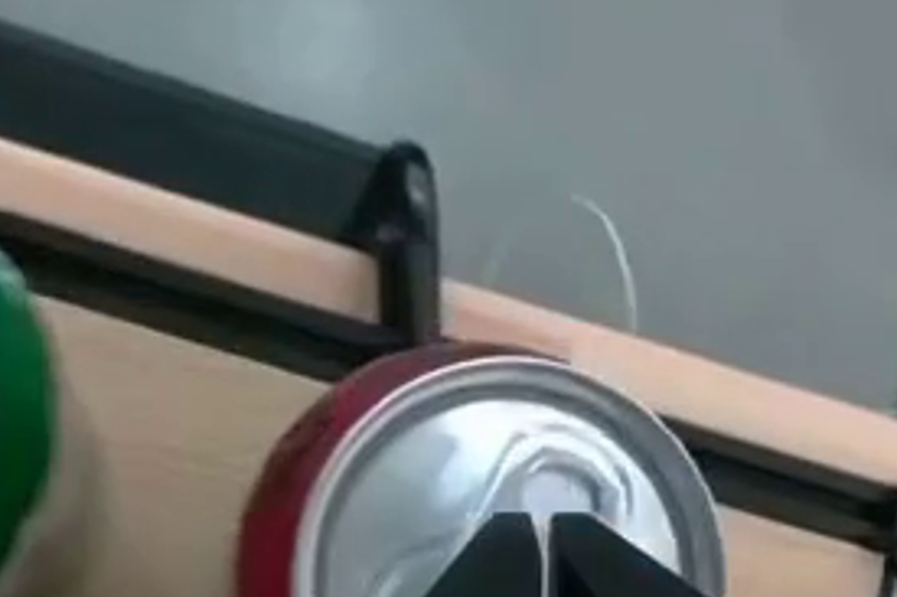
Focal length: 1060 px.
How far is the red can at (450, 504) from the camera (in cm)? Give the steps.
True size ≈ 5.8 cm
Endpoints: (238, 563), (679, 442)
Apparent size = √((679 - 238)² + (563 - 442)²) = 457 px
Depth = focal length × true size / apparent size = 1060 × 5.8 / 457 = 13.5 cm
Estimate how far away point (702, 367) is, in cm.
32.5
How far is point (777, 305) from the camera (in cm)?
128.4
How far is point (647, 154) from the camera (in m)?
1.28
